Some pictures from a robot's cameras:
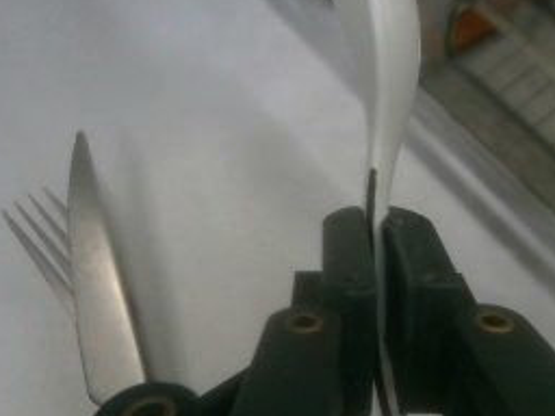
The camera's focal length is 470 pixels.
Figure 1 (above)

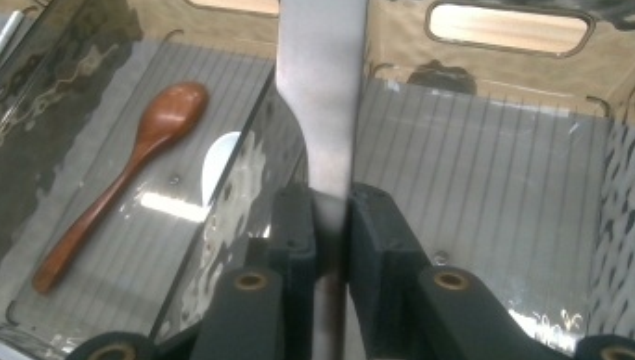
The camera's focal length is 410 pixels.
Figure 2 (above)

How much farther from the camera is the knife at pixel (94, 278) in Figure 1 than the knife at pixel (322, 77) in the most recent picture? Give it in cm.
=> 8.2
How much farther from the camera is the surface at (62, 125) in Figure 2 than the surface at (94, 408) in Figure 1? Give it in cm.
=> 10.3
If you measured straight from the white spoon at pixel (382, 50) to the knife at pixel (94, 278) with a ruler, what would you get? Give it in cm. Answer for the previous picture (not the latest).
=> 12.9
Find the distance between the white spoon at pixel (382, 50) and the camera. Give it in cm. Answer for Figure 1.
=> 8.9
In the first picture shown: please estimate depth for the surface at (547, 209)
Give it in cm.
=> 16.8
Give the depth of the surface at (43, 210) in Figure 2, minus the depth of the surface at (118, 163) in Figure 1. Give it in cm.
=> 6.6
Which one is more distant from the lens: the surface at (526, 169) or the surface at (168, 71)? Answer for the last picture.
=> surface at (168, 71)
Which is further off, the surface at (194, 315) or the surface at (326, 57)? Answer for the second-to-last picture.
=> surface at (326, 57)
